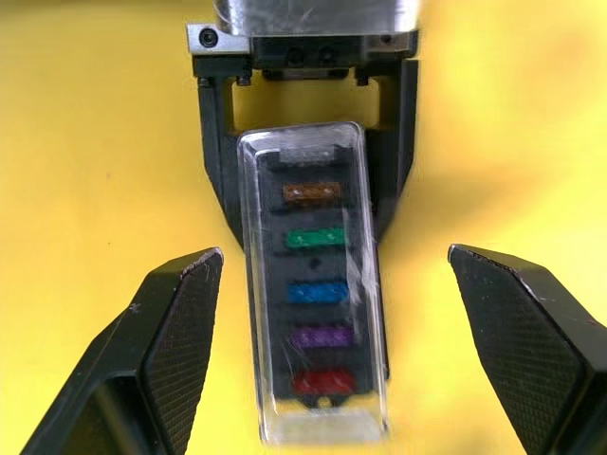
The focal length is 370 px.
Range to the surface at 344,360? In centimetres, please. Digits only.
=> 12.3
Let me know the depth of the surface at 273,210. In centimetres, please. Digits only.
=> 12.6
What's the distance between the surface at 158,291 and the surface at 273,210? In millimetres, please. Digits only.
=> 59
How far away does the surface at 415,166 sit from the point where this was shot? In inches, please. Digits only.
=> 6.2
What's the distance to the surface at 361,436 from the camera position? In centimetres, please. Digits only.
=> 12.0
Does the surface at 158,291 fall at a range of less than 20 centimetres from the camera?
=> Yes.
